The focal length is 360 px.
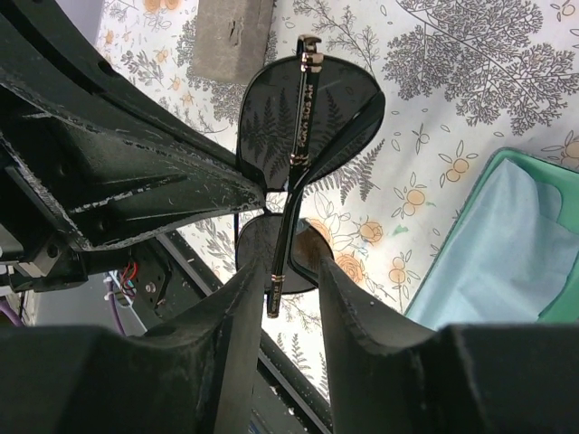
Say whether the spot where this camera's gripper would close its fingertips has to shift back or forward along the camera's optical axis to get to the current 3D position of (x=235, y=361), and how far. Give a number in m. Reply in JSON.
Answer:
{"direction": "back", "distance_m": 0.074}

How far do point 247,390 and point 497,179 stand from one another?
0.185 metres

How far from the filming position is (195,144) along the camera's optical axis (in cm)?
14.7

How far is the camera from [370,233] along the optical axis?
0.280 metres

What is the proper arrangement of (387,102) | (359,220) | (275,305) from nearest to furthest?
(275,305) < (387,102) < (359,220)

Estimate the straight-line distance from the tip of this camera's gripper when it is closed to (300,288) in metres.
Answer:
0.058

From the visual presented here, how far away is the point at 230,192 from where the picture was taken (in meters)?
0.154

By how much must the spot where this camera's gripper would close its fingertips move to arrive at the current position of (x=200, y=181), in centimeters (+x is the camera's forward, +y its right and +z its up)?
(0.1, -3.7, 3.6)

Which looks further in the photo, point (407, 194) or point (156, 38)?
point (156, 38)

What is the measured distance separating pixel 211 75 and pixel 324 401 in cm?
31.8

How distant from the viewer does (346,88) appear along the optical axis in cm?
12.7

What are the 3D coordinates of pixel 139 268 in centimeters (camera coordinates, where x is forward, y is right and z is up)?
(48.2, -21.0, -6.6)

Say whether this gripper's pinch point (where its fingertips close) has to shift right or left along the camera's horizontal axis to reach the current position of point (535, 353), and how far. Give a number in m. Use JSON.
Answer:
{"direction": "right", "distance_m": 0.023}

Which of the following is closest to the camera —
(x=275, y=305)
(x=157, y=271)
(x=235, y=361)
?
(x=235, y=361)

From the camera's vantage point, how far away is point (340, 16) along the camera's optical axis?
0.278 meters

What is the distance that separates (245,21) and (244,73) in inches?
1.63

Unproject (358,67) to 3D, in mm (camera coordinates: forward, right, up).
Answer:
(124, 23, 54)

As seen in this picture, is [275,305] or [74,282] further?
[74,282]

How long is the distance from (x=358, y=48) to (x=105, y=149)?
0.210m

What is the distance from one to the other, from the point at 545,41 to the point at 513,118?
4.4cm

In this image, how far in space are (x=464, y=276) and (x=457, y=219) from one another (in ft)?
0.129

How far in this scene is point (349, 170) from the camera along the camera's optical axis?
0.285 metres

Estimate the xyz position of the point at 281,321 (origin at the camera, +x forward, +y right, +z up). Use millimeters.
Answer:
(344, -11, -98)

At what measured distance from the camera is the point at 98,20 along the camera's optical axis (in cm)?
51.1

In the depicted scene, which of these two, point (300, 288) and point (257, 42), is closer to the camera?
point (300, 288)

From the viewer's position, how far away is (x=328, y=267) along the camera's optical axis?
12.7 centimetres

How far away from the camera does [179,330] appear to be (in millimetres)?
73
